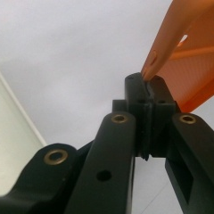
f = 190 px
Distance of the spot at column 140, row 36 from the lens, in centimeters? 34.5cm.
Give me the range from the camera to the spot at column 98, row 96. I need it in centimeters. 28.3cm.
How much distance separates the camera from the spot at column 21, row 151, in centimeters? 23.3cm.
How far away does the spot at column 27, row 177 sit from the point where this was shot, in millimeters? 58mm.
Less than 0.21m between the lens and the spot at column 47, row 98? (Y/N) N.
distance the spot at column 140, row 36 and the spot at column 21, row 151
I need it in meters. 0.263m.
